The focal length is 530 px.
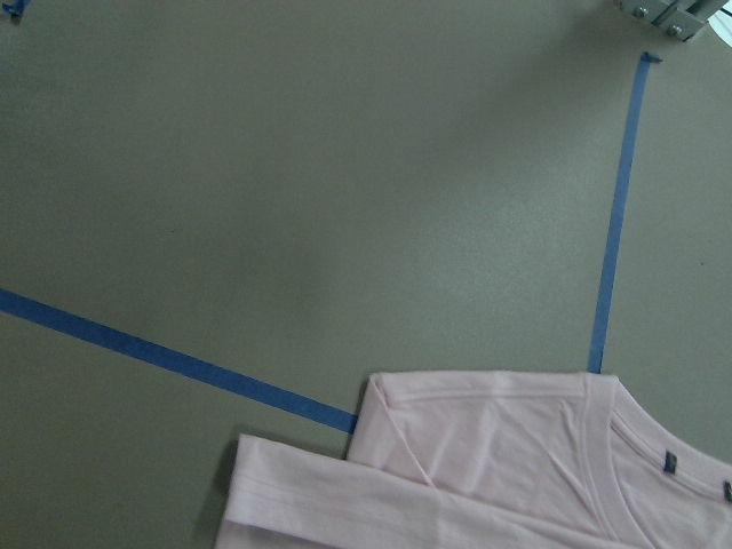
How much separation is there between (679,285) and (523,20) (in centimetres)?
22.6

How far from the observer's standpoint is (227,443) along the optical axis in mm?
266

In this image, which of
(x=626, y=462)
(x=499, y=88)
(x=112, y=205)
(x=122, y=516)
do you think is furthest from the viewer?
(x=499, y=88)

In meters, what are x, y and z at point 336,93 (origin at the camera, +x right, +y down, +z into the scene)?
(-0.019, -0.118, 0.341)

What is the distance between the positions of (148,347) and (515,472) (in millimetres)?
210

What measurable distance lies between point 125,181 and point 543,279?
25.7 centimetres

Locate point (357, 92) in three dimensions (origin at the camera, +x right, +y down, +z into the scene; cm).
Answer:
(-0.6, -12.0, 34.5)

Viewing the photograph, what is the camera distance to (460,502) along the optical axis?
286 millimetres

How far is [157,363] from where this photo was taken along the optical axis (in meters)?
0.27

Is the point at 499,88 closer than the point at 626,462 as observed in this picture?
No

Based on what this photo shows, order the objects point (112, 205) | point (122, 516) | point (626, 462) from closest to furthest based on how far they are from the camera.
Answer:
point (122, 516) < point (112, 205) < point (626, 462)

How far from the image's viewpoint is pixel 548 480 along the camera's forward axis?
30.3cm

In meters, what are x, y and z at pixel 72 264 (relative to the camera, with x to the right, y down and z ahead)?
(-0.150, -0.007, 0.272)

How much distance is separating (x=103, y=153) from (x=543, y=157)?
0.28 metres

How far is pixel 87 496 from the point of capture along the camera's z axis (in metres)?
0.25

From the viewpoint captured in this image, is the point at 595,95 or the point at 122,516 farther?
the point at 595,95

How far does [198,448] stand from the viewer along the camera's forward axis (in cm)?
26.2

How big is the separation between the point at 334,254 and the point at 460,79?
0.529 ft

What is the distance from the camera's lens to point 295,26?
34.7 centimetres

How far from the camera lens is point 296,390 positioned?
0.924ft

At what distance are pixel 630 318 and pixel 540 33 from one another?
0.726 ft

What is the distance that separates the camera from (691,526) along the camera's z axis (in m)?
0.32

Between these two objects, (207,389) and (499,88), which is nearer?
(207,389)
